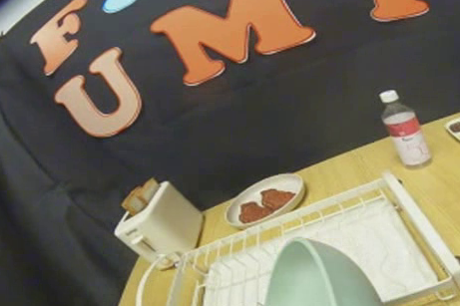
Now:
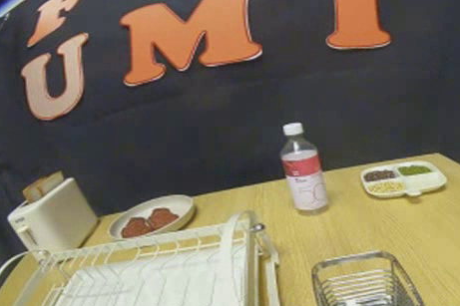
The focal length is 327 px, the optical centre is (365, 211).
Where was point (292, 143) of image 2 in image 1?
[390, 108]
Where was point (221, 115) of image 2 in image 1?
[296, 97]
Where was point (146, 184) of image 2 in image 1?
[243, 173]
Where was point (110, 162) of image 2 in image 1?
[195, 161]
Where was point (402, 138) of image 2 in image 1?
out of view
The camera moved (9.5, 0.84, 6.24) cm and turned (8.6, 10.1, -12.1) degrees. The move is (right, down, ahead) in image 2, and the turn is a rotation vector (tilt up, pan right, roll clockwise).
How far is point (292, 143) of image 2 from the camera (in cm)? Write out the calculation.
Same point in image 1: (390, 108)
Lens distortion: too large to triangulate
Depth by eye ≈ 50.5 cm
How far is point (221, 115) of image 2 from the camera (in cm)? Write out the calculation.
Same point in image 1: (296, 97)
Lens distortion: too large to triangulate
Depth by eye ≈ 66.1 cm
